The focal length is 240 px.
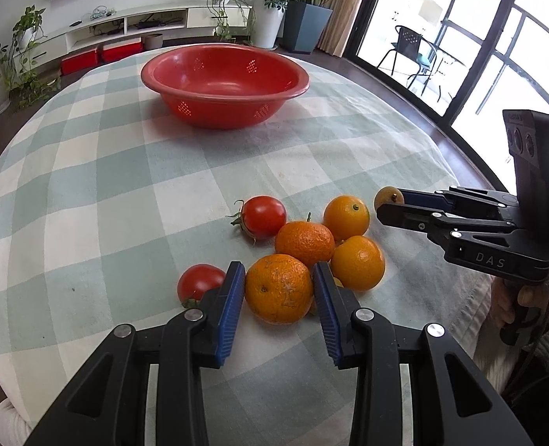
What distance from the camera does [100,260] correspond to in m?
0.137

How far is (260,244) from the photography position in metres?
0.175

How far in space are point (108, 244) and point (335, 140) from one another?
25.7cm

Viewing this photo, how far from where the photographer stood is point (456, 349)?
0.053 metres

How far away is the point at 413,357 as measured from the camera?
6.4cm

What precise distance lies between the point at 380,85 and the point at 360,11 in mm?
939

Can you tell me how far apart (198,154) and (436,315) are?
0.262m

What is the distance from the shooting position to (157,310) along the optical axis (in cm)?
13.1

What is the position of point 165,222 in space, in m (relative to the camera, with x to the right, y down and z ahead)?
(-0.082, 0.000, 0.168)

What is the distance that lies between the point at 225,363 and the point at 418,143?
38.8 centimetres

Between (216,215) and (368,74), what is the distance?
2636 millimetres

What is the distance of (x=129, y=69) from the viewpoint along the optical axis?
301mm

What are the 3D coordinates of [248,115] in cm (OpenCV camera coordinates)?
(-2.5, -10.3, 21.4)

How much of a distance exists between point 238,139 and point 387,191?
0.152 meters

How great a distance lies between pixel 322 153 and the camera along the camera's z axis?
250mm

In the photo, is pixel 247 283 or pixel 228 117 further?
pixel 228 117

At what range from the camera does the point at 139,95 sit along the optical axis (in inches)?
10.15

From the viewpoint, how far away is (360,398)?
51 mm

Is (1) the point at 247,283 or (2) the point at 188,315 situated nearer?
(2) the point at 188,315

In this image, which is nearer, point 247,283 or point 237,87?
point 247,283

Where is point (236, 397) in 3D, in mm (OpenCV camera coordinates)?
(-22, 101, 111)

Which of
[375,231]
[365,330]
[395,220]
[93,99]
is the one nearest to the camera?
[365,330]

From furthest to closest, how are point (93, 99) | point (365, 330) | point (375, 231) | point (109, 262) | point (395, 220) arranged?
point (93, 99) → point (375, 231) → point (395, 220) → point (109, 262) → point (365, 330)
